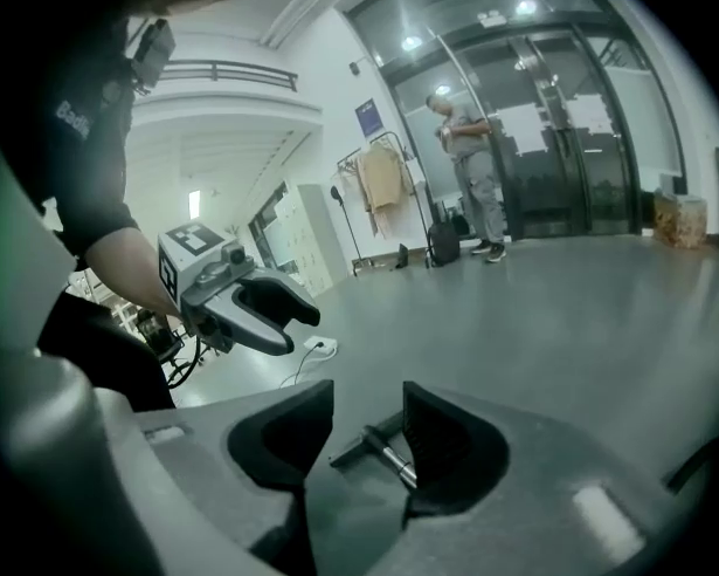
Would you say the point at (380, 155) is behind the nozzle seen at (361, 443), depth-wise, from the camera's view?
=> yes
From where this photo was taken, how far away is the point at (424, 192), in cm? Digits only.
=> 195.0
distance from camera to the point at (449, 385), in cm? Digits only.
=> 50.4
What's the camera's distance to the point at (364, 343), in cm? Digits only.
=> 89.6
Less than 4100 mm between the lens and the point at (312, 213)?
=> yes
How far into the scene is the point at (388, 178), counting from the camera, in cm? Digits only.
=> 167.6
